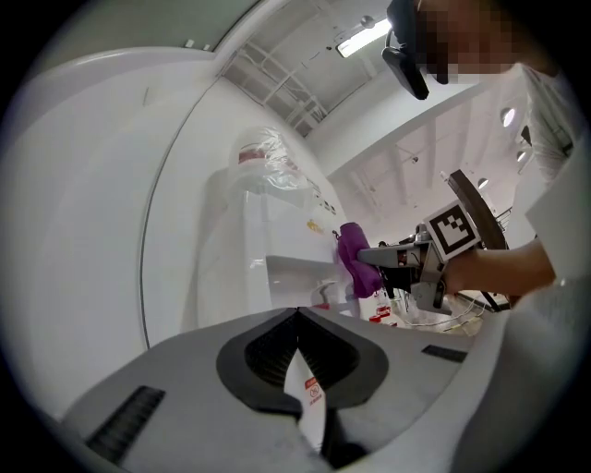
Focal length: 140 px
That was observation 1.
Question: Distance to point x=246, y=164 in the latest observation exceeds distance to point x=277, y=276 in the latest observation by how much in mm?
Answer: 158mm.

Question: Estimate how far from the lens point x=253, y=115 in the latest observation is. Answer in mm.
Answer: 1081mm.

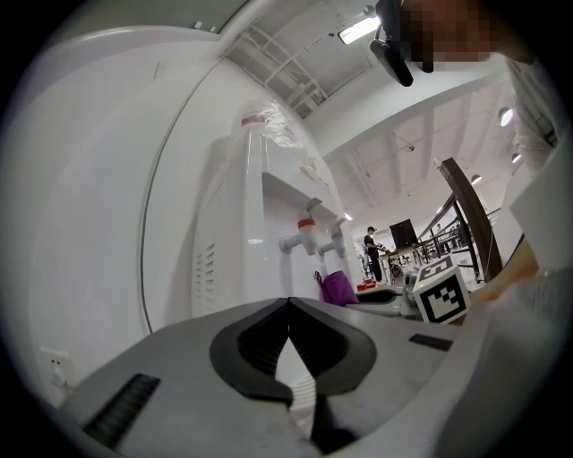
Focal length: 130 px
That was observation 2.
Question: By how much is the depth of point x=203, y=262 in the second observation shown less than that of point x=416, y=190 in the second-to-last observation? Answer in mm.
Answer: 3916mm.

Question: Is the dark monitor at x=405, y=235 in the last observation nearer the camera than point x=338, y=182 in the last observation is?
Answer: Yes.

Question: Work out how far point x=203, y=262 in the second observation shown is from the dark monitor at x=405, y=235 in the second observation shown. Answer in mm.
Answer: 2915mm.

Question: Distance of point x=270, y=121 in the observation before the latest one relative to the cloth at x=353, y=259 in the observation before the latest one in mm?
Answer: 1824mm.

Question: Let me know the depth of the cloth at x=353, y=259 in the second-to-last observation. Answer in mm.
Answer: 249mm.

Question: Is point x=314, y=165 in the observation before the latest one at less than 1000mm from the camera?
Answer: No.

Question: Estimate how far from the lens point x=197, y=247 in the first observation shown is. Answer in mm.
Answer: 348mm.

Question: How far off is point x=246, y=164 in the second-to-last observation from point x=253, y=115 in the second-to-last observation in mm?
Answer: 1264mm.

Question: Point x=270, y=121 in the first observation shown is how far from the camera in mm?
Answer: 1350mm.

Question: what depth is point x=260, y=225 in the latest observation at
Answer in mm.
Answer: 145mm.

